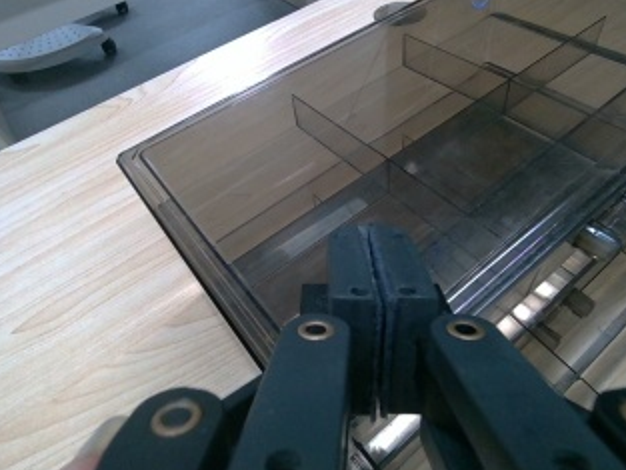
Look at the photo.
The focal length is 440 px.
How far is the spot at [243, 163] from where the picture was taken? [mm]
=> approximately 192 millimeters
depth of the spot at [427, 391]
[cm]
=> approximately 7.5 centimeters
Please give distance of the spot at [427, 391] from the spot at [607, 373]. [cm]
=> approximately 16.5 centimeters
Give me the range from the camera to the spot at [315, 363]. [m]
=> approximately 0.064 meters
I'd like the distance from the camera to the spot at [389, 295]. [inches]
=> approximately 3.1 inches
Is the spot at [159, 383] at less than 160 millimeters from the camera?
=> no
